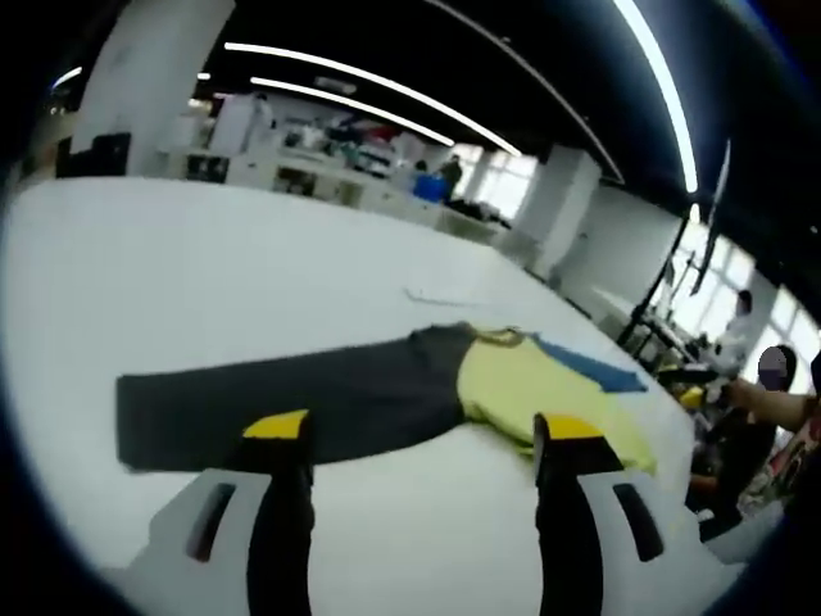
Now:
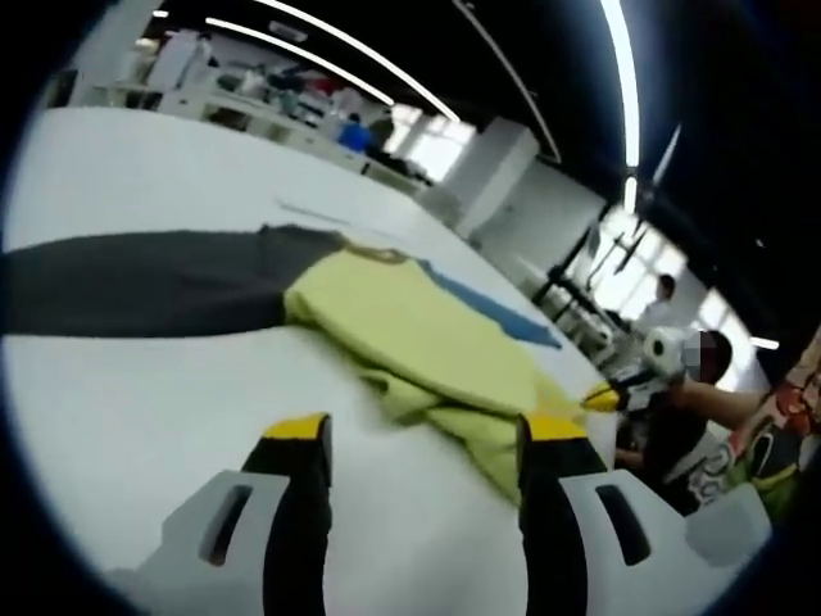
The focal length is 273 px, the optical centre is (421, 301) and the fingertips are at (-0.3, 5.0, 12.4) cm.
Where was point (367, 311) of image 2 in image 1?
[513, 399]
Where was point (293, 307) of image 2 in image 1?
[469, 411]
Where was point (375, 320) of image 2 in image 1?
[522, 407]
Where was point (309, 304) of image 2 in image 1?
[479, 406]
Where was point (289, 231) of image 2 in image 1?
[433, 333]
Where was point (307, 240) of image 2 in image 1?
[448, 339]
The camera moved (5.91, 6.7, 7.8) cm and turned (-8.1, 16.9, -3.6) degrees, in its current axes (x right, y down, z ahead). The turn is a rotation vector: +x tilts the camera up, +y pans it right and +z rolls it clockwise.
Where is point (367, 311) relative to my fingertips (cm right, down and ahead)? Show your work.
Same point in image 1: (513, 399)
Lens distortion: too large to triangulate
Estimated depth ≈ 24.6 cm
Right of the camera = (x - centre x) × depth / focal length = (367 - 421) × 24.6 / 273 = -4.9 cm
Down from the camera = (y - centre y) × depth / focal length = (311 - 301) × 24.6 / 273 = 0.9 cm
From the fingertips = (right, down, depth) - fingertips = (-4.9, 0.9, 24.6) - (-0.3, 5.0, 12.4) = (-4.6, -4.1, 12.2) cm
If I closed now, would that point be between the fingertips? no
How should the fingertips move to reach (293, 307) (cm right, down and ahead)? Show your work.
Same point in image 1: (469, 411)
Lens distortion: too large to triangulate
Estimated depth ≈ 18.4 cm
Right of the camera ≈ -9.4 cm
Down from the camera ≈ 0.4 cm
From the fingertips = (right, down, depth) - fingertips = (-9.4, 0.4, 18.4) - (-0.3, 5.0, 12.4) = (-9.1, -4.6, 6.0) cm
If I closed now, would that point be between the fingertips? no
